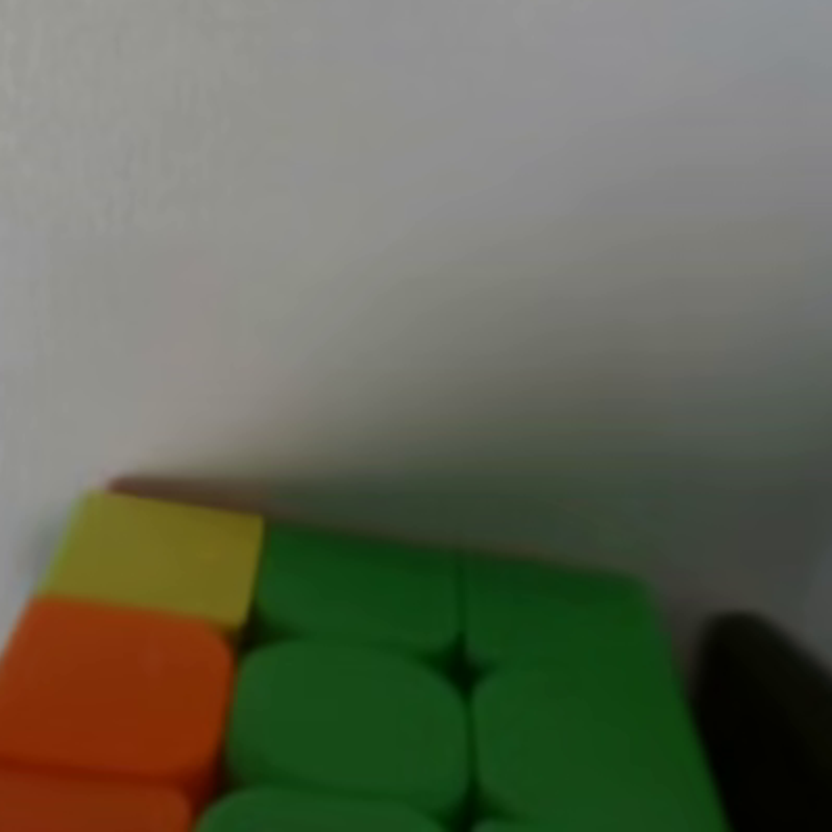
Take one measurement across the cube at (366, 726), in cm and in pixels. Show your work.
Actual size ~ 1.9 cm
Edges: (235, 705), (467, 743)
Apparent size = sqrt((467 - 235)**2 + (743 - 705)**2) = 235 px
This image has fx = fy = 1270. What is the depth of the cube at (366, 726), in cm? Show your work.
Depth = focal length * actual size / apparent size = 1270 * 1.9 / 235 = 10.3 cm
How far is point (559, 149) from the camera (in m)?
0.12
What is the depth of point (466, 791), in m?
0.10
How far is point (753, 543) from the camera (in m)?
0.13
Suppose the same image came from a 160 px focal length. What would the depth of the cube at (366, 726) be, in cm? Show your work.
Depth = focal length * actual size / apparent size = 160 * 1.9 / 235 = 1.3 cm
